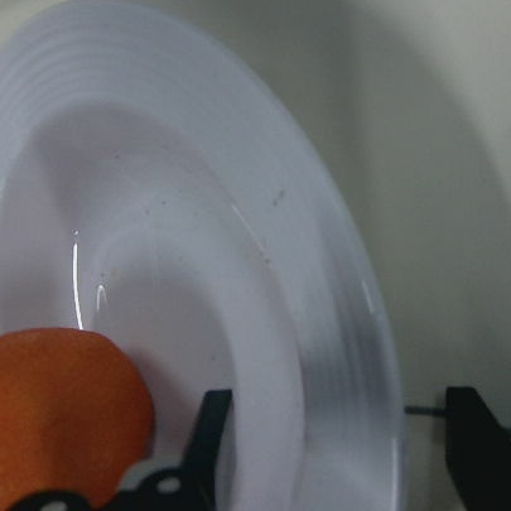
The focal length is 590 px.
Along the tool's pointing axis, how far past the tip is the orange?

Along where the gripper points, the separation between its tips and the orange is 0.018 m.

Along the tool's pointing axis, how far past the tip is the plate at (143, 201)?

Along where the gripper points, the separation between its tips and the plate is 0.058 m.

How far must I translate sideways so my jaws align with the plate?

To be in line with the plate, the fingertips should slide 0.067 m to the left.

For alignment with the orange, is a rightward move of the end effector required? Write 1 for yes and 0 for no.

0

